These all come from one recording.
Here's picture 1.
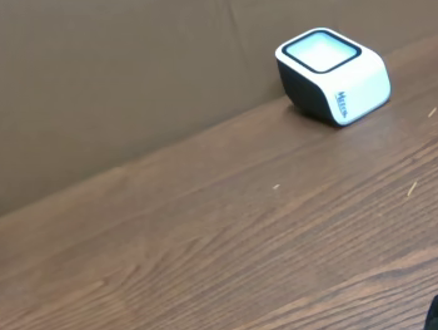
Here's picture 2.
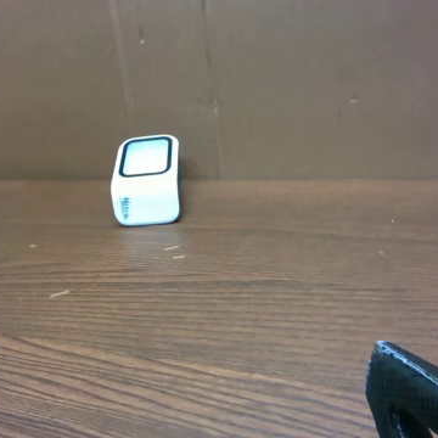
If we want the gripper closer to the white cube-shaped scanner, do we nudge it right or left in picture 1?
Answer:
right
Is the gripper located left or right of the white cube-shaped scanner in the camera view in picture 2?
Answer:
right
